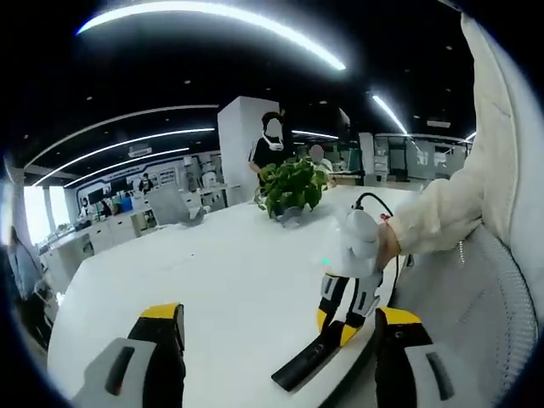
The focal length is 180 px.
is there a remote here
Yes
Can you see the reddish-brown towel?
No
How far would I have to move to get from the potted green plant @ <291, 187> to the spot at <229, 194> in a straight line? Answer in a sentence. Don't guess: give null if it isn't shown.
It's about 261.8 cm.
